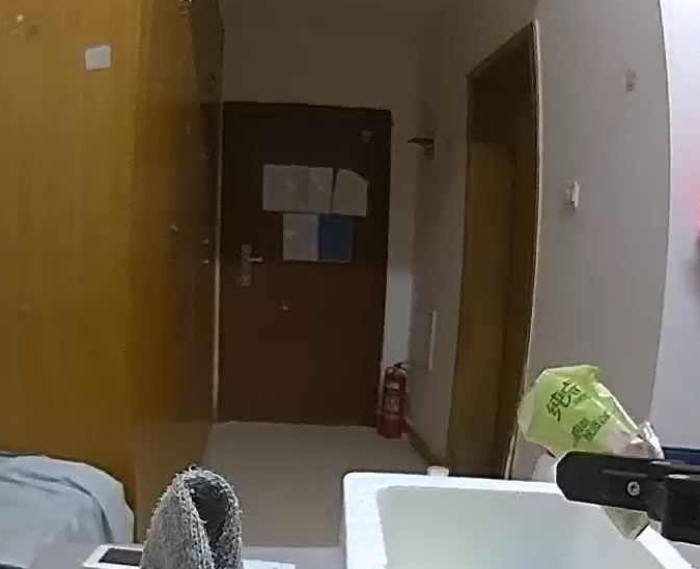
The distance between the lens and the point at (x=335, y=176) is 4021 millimetres.
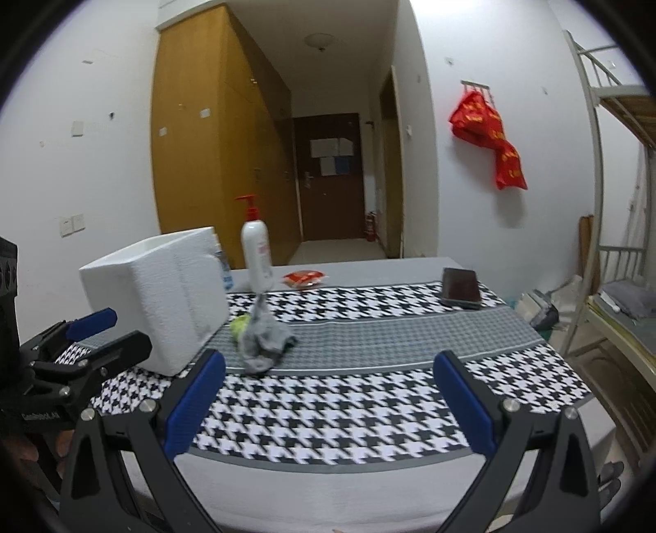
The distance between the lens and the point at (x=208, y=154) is 1309 millimetres.
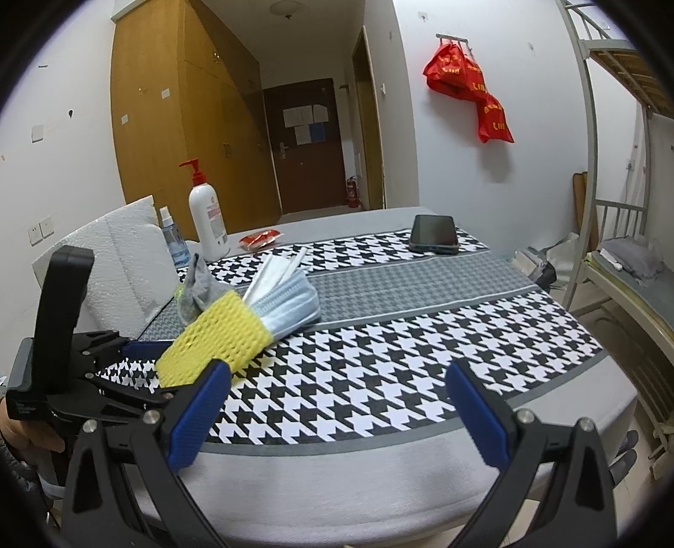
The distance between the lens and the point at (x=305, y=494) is 113 millimetres.
